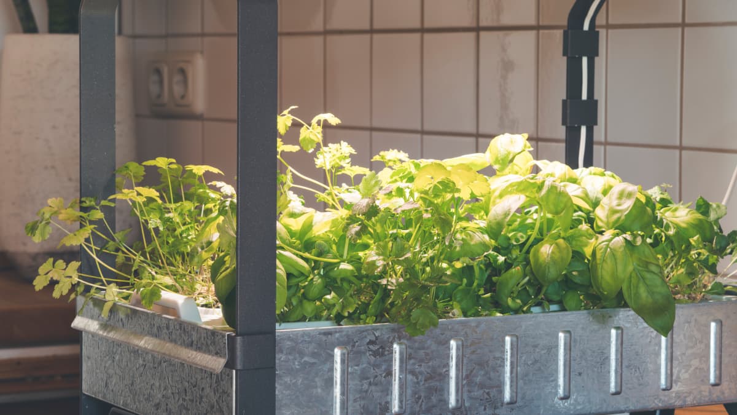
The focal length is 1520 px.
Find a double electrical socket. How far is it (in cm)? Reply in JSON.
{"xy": [177, 84], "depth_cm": 213.1}
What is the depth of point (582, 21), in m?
1.118
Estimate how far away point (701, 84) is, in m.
1.263
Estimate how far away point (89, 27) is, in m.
0.956
